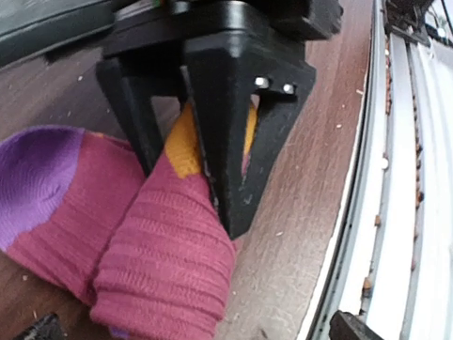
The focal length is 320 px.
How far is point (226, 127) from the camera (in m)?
0.097
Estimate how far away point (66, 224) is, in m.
0.136
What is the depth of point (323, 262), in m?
0.148
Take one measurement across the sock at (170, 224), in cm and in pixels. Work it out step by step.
Actual size ~ 3.9 cm
Endpoints: (126, 214), (229, 239)
Size in pixels = sqrt((229 - 126)**2 + (239 - 214)**2) = 106 px
